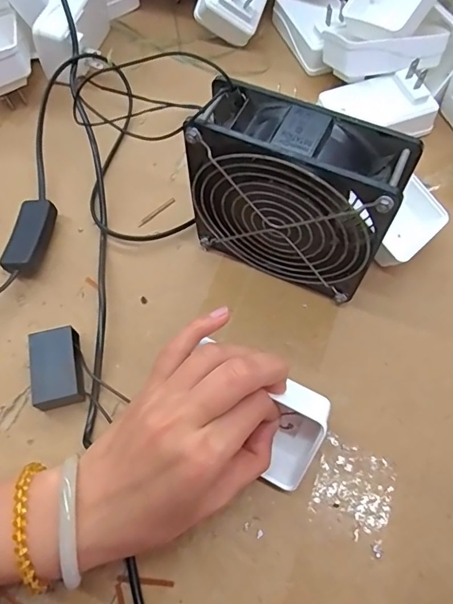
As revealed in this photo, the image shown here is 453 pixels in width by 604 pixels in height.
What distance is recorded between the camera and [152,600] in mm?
250

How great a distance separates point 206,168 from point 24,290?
0.17m

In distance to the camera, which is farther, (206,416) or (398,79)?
(398,79)

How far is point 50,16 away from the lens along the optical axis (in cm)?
38.0

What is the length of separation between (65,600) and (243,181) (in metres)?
0.25

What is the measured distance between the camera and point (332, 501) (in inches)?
10.55

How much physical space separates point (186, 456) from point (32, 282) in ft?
0.65

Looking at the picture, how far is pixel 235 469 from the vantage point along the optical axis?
0.795 ft

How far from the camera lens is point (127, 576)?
0.25m

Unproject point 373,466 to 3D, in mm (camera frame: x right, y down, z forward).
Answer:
(89, 99, 276)

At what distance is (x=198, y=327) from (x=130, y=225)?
144mm

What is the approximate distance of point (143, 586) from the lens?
0.828 feet

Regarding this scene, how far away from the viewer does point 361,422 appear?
287 millimetres

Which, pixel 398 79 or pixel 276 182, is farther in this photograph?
pixel 398 79

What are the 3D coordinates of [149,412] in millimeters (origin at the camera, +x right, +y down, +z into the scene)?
(-37, 53, 220)

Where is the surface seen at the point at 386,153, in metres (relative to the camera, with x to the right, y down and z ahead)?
(0.084, -0.078, 0.240)

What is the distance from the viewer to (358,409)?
290 millimetres

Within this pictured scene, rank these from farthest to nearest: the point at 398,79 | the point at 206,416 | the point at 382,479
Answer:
the point at 398,79, the point at 382,479, the point at 206,416

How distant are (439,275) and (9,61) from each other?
374mm

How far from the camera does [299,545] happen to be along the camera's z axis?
10.19 inches

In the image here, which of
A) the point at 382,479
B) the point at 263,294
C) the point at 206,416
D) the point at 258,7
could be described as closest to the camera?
the point at 206,416

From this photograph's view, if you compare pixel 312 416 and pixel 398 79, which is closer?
pixel 312 416

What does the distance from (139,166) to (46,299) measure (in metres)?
0.14
